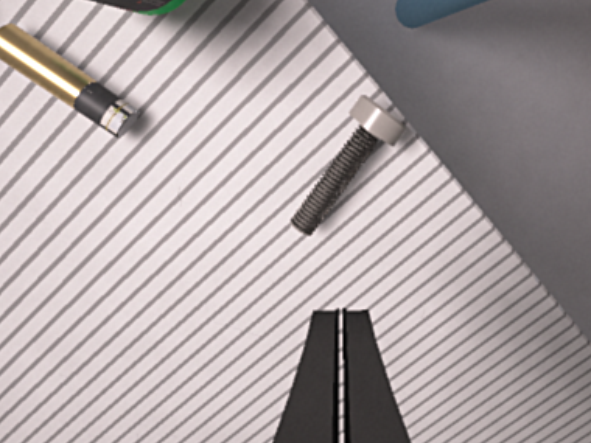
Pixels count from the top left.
Input: What is the distance between the camera and the bolt located at <347, 162>?
[A] 8.7 inches [B] 25.4 inches [C] 14.9 inches
Output: [A] 8.7 inches
Input: how about pixel <573, 115>, is it farther than 30 inches from the camera
[A] Yes [B] No
Output: [A] Yes
Input: Which has more distance from the camera: pixel <220, 216> or pixel <363, 149>?
[A] pixel <363, 149> [B] pixel <220, 216>
Output: [B] pixel <220, 216>
Input: Please report the distance between the lens and the battery located at <62, 80>.
[A] 5.7 inches [B] 8.7 inches
Output: [B] 8.7 inches
Input: Can you estimate how far the battery located at <62, 80> is from the bolt located at <347, 162>?
[A] 3.4 inches [B] 5.7 inches
Output: [B] 5.7 inches
Input: Along the viewing direction, how far away is pixel <98, 69>?
[A] 9.2 inches [B] 15.3 inches
Output: [A] 9.2 inches
